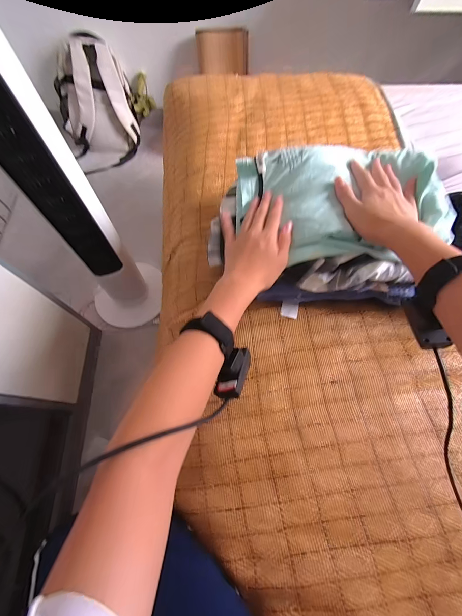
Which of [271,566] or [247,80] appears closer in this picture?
[271,566]

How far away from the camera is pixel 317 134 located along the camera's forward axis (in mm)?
690

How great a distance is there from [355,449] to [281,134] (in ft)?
2.420

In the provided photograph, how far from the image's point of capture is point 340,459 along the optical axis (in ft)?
1.334

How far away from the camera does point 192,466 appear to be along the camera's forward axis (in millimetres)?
411

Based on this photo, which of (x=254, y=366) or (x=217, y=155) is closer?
(x=254, y=366)

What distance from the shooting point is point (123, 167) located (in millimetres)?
1451

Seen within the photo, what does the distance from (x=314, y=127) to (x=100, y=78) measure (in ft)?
3.816

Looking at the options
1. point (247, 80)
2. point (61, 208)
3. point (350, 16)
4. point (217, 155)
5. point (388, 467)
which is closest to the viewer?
point (388, 467)

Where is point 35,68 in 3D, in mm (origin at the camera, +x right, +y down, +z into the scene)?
(-965, -1180, 1294)

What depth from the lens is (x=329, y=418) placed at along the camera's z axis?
1.410 feet

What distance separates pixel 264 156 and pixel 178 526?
0.606 m

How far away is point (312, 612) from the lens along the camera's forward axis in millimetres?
339

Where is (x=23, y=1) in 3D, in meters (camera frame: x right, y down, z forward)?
(-0.936, -1.384, 1.184)

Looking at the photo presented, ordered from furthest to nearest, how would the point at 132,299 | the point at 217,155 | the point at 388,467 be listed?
the point at 132,299 > the point at 217,155 > the point at 388,467

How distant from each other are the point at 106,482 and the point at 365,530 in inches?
14.62

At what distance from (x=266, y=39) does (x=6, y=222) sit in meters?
1.477

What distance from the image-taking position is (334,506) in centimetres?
38.2

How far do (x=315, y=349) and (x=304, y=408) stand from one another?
0.105 meters

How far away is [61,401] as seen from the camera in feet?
2.635

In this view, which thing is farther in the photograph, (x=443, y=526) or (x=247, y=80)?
(x=247, y=80)

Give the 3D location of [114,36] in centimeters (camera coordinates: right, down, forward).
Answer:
(-53.0, -122.9, 118.8)

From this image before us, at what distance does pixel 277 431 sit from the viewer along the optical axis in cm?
42.2
